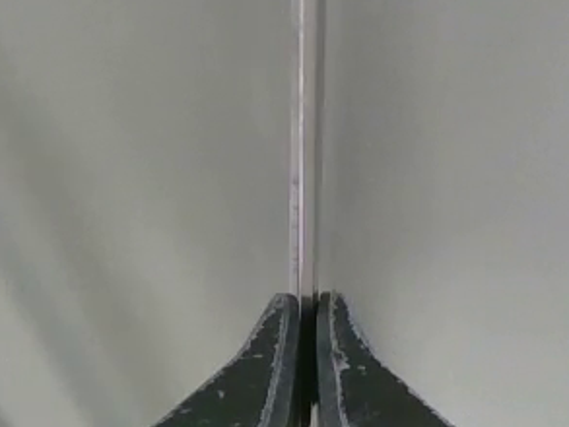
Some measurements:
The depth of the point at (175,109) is 15.9 cm.
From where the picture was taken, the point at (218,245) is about 16.7 cm away.
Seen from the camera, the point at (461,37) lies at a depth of 14.5 cm.
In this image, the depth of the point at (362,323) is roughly 16.7 cm.
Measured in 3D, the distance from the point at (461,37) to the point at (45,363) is 12.0 cm.
